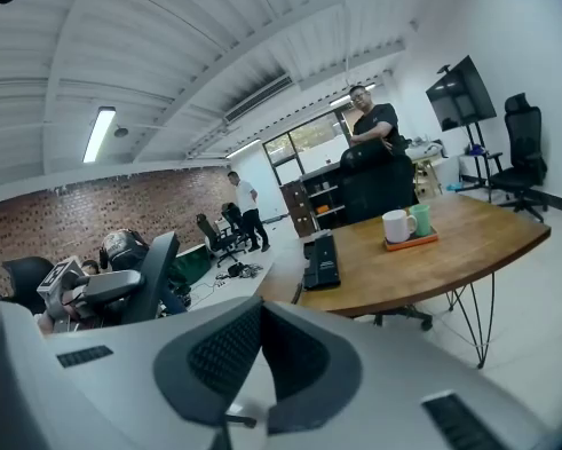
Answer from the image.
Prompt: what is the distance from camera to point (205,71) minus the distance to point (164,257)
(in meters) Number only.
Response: 1.36

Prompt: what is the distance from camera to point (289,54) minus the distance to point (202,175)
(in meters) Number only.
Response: -2.41

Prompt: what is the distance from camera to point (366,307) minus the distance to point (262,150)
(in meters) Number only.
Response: -4.02

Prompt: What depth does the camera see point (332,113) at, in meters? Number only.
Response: 4.04

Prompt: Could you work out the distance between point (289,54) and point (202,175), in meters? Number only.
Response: 3.51

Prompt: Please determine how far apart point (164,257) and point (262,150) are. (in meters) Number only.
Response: 4.70

